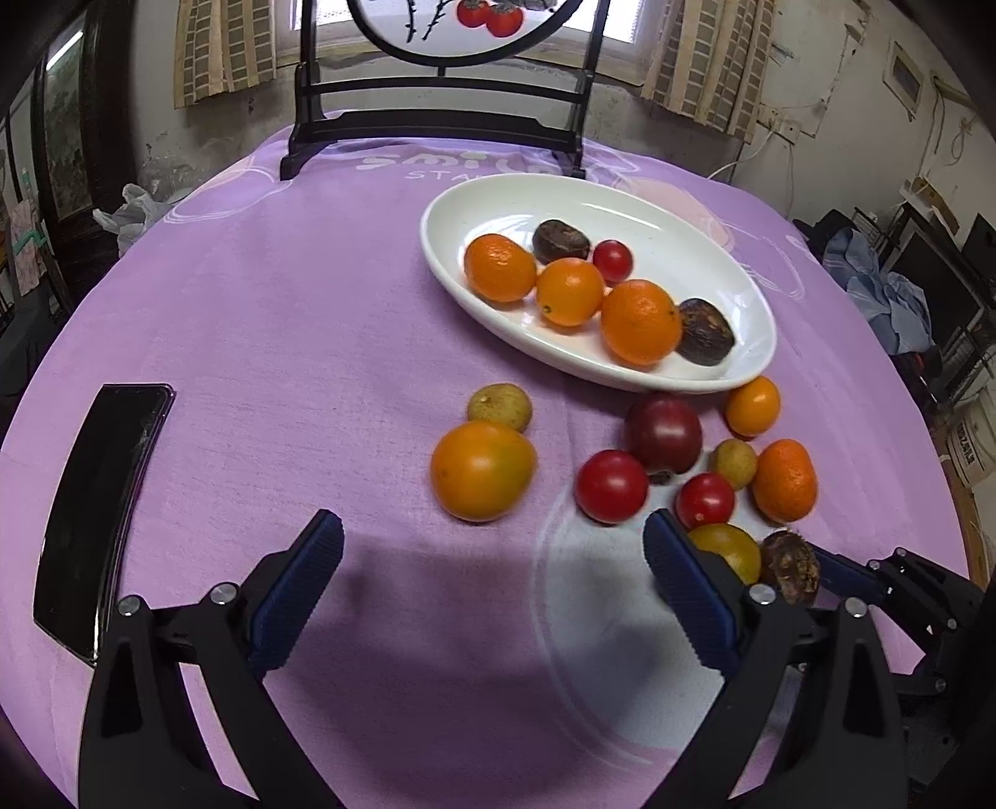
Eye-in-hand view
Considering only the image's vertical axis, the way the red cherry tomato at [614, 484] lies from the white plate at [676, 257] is down.
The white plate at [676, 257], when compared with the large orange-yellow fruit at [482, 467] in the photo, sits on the right.
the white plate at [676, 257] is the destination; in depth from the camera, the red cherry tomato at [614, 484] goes farther
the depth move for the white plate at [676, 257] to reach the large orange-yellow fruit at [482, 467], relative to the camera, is closer
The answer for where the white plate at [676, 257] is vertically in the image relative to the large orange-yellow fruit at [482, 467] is up.
